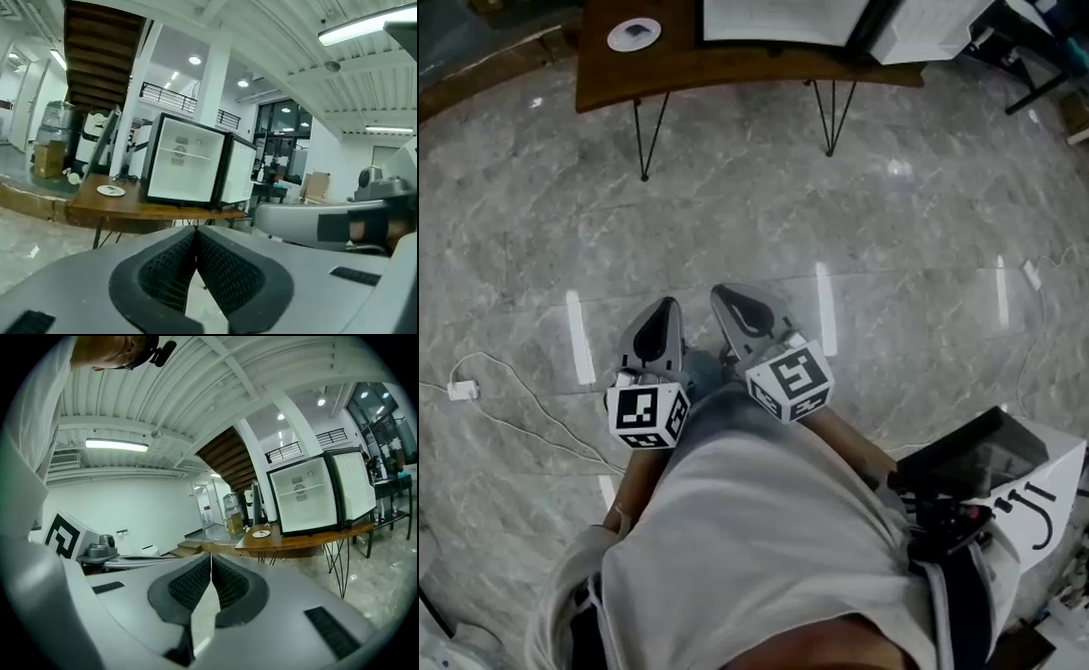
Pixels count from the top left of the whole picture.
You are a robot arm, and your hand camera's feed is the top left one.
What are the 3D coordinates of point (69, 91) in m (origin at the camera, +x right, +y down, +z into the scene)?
(-3.247, -1.727, 2.453)

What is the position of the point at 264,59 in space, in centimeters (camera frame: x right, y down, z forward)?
(111.9, -200.1, 240.3)

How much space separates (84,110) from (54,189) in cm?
245.5

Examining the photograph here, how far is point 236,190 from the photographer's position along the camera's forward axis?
115.0 centimetres

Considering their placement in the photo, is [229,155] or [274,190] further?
[274,190]

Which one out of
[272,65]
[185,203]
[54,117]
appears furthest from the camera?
[272,65]

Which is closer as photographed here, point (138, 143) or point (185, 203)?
point (185, 203)

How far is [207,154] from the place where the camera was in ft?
3.770

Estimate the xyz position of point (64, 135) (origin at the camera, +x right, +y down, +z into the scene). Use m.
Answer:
(-2.502, -0.517, 1.942)

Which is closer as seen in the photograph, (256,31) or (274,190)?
(256,31)

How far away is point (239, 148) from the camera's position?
1.103 m

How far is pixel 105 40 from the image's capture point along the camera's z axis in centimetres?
181.2

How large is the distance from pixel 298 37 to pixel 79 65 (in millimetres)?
4050

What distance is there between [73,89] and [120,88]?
1187 millimetres

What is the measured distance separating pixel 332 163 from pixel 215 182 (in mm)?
6652

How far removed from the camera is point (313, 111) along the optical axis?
3671 mm

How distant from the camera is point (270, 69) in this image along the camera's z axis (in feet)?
8.347

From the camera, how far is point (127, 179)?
1179 mm

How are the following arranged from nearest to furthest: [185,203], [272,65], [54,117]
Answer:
1. [185,203]
2. [54,117]
3. [272,65]

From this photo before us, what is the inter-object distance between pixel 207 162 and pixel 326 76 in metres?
3.120

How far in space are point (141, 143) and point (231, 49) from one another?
7.095 feet

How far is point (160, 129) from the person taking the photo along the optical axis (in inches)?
32.47

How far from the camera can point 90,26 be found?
1470 millimetres
